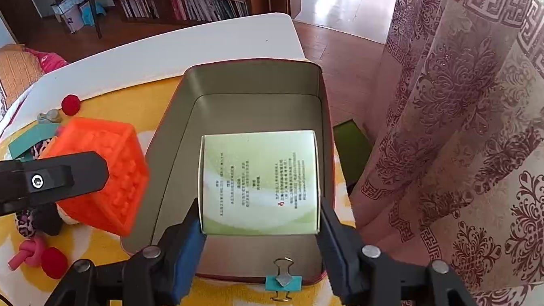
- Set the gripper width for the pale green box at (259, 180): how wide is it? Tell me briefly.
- About 5.1 centimeters, judging by the image.
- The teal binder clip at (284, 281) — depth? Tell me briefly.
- Close to 15.0 centimeters.
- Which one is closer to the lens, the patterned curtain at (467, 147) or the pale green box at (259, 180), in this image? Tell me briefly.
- Looks like the pale green box.
